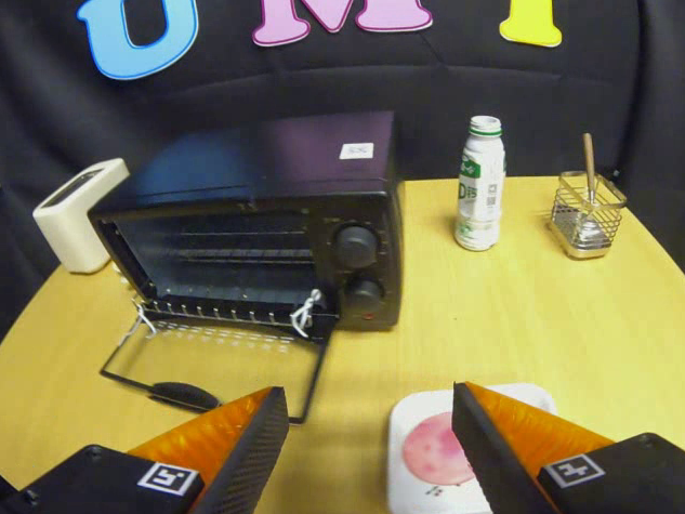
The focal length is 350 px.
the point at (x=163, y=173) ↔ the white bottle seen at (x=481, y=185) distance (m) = 0.380
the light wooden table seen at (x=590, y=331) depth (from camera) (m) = 0.319
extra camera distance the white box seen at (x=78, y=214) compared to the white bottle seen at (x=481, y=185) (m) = 0.079
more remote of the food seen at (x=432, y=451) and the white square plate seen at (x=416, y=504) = food
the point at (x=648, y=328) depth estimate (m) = 0.295
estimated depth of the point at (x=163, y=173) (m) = 0.364
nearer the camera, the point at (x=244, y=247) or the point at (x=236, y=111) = point at (x=244, y=247)
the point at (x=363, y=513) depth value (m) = 0.221
